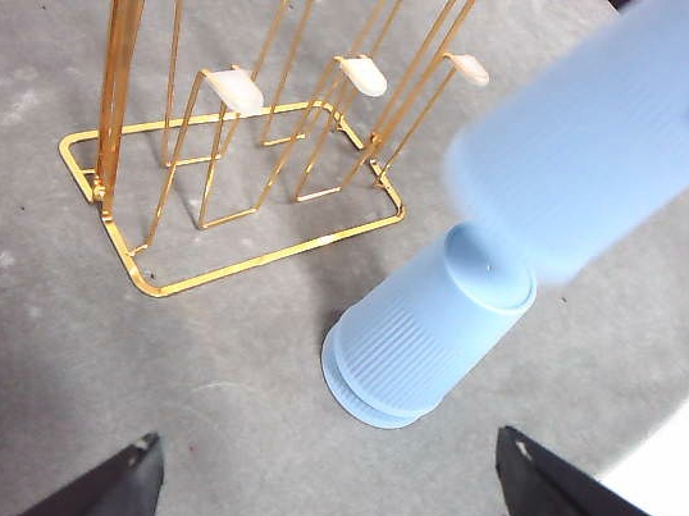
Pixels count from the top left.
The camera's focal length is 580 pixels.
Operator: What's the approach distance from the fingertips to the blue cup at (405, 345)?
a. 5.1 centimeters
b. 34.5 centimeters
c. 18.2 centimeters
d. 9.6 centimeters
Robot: c
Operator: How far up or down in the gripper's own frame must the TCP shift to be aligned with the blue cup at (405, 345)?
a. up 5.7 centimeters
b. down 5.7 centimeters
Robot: b
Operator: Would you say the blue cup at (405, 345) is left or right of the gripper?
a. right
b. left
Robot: a
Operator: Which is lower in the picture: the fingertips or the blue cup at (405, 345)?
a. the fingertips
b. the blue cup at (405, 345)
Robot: a
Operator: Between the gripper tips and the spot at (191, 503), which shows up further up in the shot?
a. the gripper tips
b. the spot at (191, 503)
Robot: a
